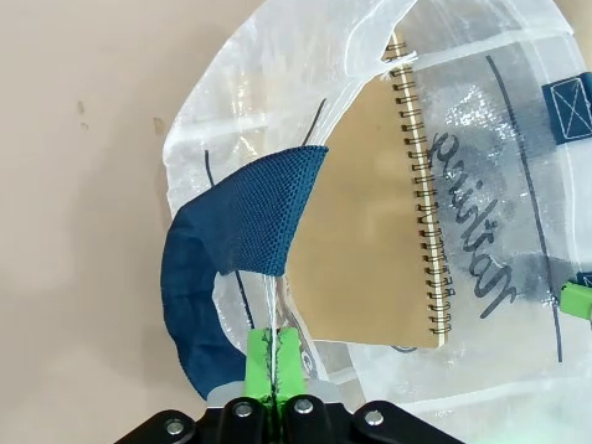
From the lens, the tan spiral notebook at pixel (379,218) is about 224 millimetres away.
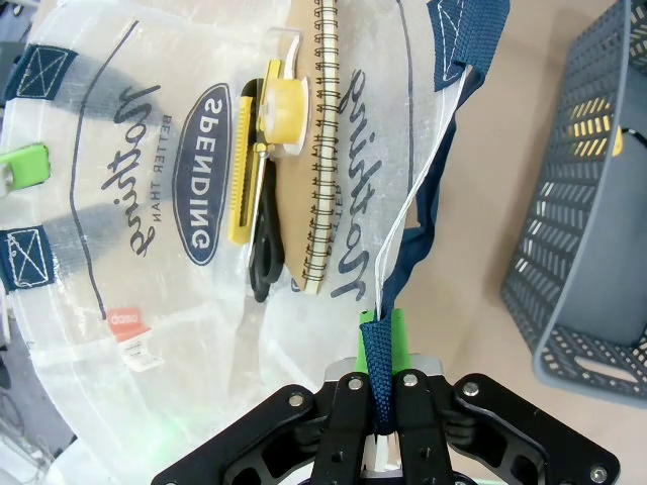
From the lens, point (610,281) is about 291 millimetres away.
